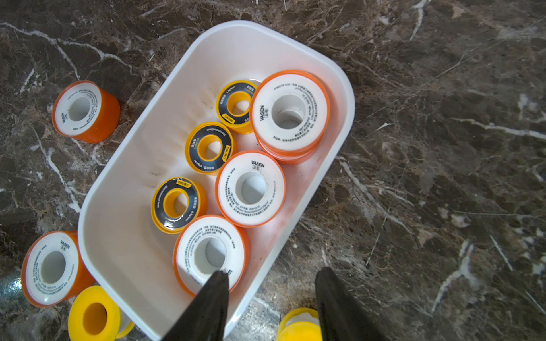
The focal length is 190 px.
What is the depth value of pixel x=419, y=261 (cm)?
18.2 cm
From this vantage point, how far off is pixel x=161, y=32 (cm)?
27.6 cm
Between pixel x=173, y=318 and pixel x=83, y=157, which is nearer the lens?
pixel x=173, y=318
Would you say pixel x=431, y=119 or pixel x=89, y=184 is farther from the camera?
pixel x=89, y=184
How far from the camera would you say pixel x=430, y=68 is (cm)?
21.5 cm
